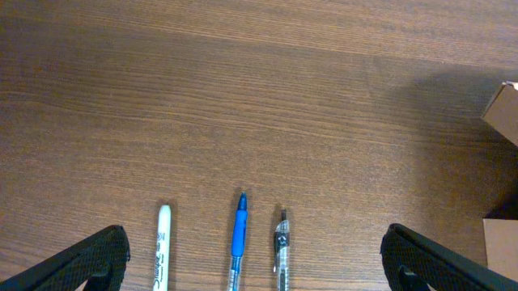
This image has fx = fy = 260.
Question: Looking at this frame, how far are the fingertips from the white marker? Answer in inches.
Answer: Roughly 6.9 in.

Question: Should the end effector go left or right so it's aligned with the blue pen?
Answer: The answer is left.

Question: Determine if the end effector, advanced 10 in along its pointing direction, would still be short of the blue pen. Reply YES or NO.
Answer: NO

